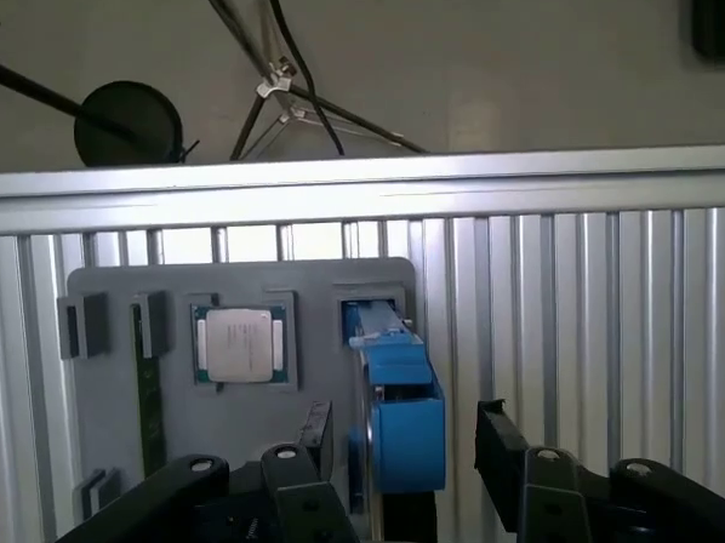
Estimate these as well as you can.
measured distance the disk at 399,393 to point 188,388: 7 inches
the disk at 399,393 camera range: 6 inches
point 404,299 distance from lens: 11 inches
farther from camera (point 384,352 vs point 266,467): point 384,352
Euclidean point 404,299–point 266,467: 7 inches
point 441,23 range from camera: 43 inches
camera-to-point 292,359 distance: 11 inches
